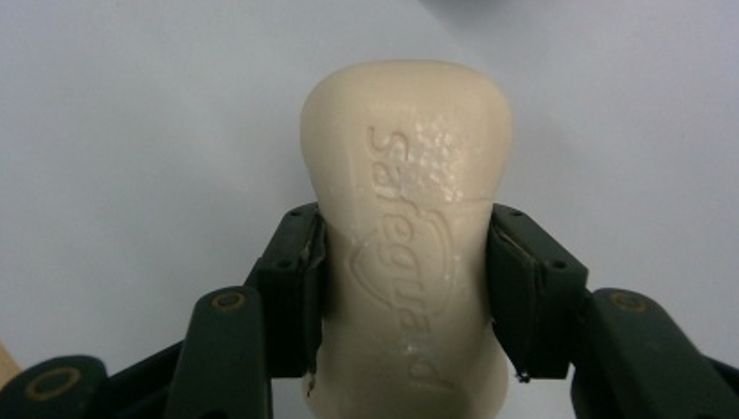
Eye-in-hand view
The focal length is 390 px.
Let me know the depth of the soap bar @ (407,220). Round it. 0.08 m
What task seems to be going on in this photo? The gripper seems to be grasping a bar of soap, perhaps to pick it up or put it down.
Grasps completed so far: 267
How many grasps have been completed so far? So far, 267 grasps have been completed.
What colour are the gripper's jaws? The gripper's jaws are black.
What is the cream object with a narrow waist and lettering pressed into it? A bar of Safeguard soap
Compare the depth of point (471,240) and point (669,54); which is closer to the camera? Point (471,240)
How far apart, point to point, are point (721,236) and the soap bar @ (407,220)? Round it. 0.17 m
